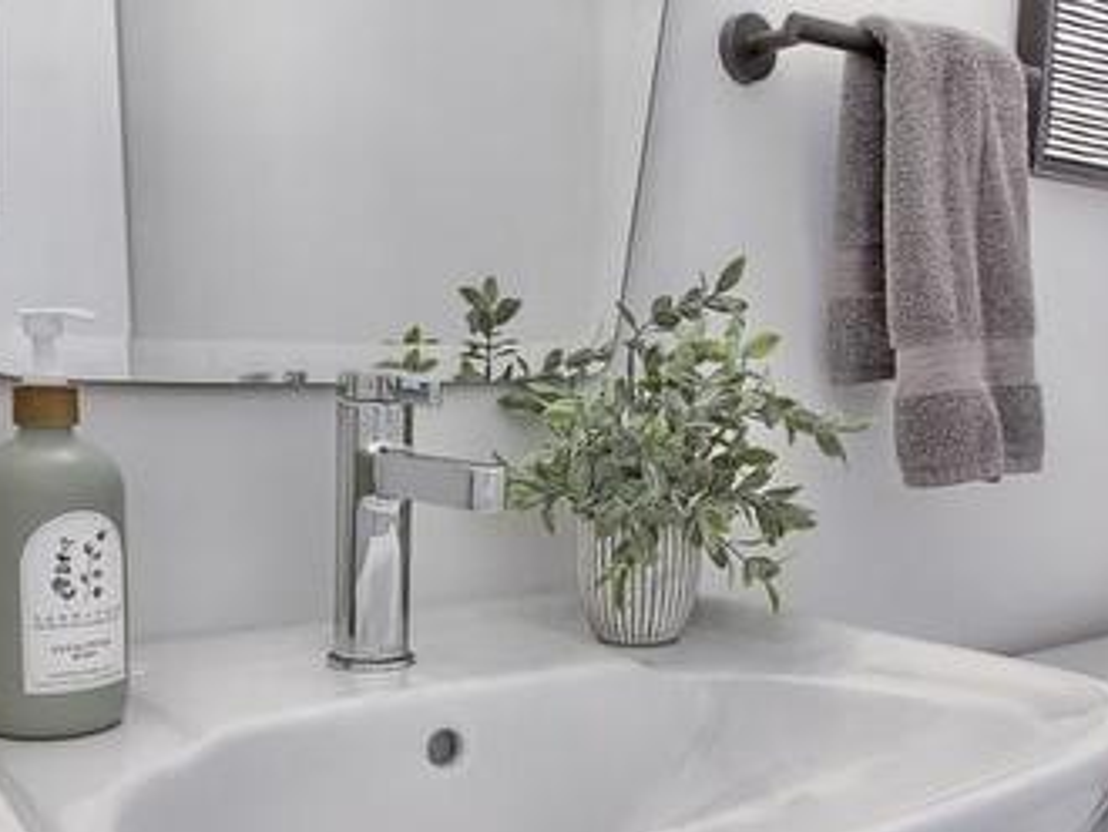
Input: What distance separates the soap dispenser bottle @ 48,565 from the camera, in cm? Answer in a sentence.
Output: The camera is 101 cm from the soap dispenser bottle @ 48,565.
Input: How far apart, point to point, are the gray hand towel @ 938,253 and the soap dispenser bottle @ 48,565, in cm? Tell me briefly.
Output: Close to 68 cm.
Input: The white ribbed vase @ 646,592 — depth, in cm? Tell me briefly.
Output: Somewhere near 123 cm.
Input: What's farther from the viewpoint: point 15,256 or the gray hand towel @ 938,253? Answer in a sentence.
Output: The gray hand towel @ 938,253 is the more distant one.
